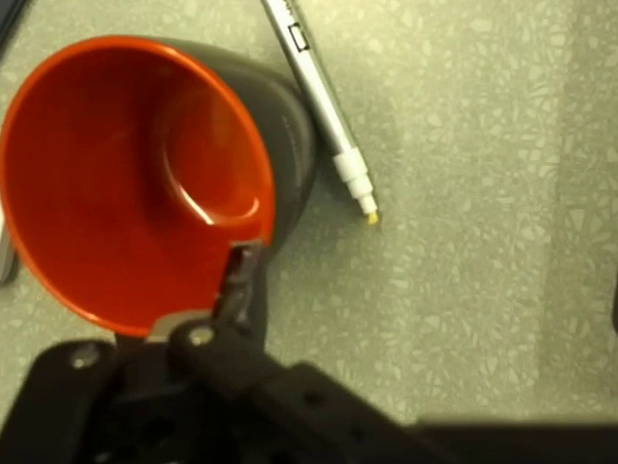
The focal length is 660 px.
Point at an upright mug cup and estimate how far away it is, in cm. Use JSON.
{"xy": [117, 155], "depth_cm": 25.1}
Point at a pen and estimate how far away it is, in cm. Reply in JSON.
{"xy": [306, 64], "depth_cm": 24.7}
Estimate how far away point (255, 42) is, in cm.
26.0
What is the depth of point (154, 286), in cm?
22.8
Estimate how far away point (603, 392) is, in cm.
25.1
